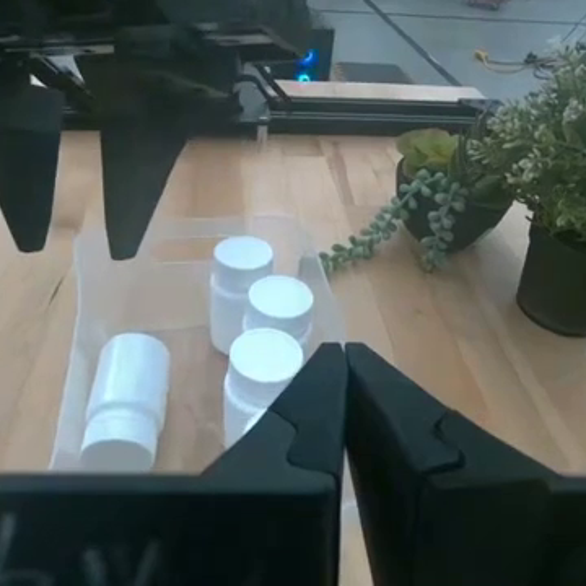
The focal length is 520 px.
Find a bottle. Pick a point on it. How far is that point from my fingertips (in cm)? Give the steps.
Where the fingertips would meet: pixel (341, 382), depth: about 10.9 cm
Bottle: pixel (132, 376), depth: about 27.3 cm
Forward = object depth - fingertip depth = 27.3 - 10.9 = 16.4 cm
Right of the fingertips: about -9.4 cm
Down from the fingertips: about 2.5 cm
Straight-line distance = sqrt(forward^2 + right^2 + down^2) = sqrt(16.4^2 + (-9.4)^2 + 2.5^2) = 19.1 cm
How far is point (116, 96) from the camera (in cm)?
18.2
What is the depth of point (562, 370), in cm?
35.8
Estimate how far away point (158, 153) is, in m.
0.19
